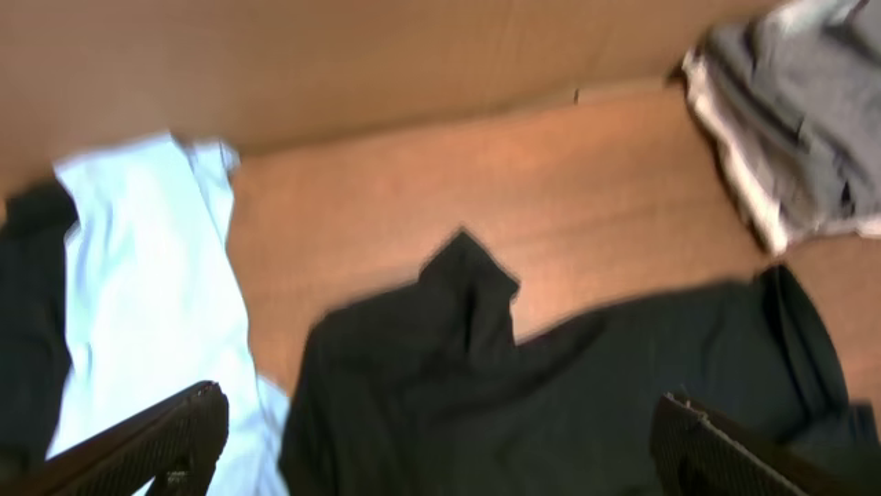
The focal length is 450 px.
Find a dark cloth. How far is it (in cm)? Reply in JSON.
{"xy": [438, 411], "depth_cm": 42.8}
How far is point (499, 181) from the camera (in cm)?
52.2
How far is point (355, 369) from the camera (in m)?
0.425
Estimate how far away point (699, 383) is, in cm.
46.1
